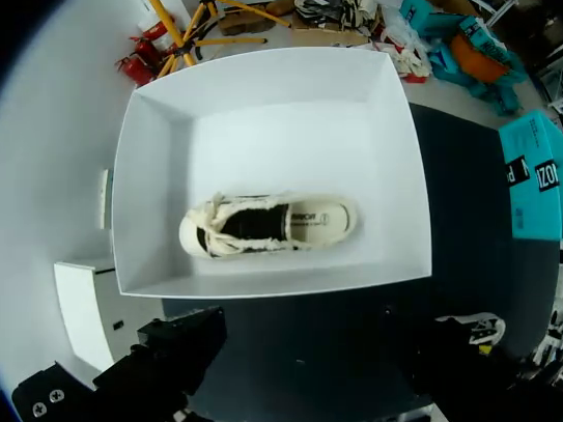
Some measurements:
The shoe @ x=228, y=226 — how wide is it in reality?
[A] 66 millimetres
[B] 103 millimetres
A
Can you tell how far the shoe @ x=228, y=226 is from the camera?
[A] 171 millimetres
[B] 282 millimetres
B
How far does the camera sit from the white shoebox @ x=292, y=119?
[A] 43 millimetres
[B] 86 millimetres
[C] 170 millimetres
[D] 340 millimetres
D
